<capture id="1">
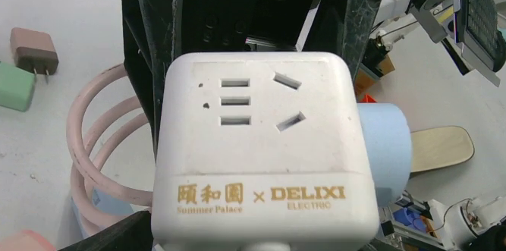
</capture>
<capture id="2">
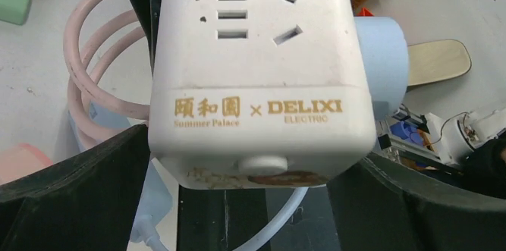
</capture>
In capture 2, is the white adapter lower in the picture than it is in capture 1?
no
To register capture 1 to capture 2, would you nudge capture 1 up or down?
up
